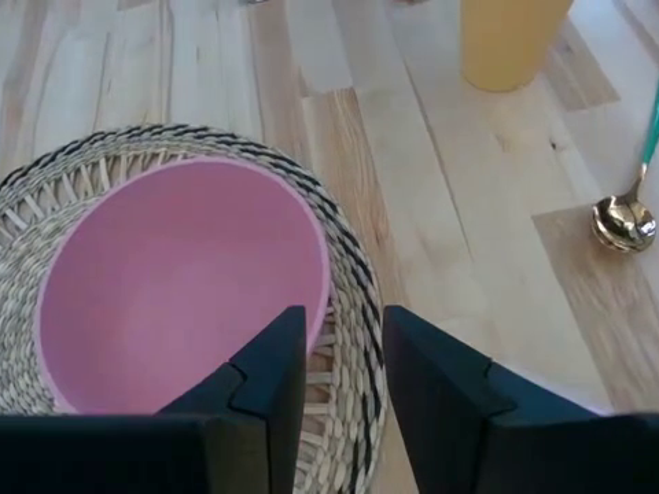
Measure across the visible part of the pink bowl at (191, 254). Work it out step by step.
True size ≈ 15.0 cm
Edge pixels: (36, 339), (318, 225)
Apparent size = sqrt((318 - 36)^2 + (339 - 225)^2) = 304 px
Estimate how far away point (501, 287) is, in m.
0.26
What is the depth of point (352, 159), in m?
0.33
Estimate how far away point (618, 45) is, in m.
0.33
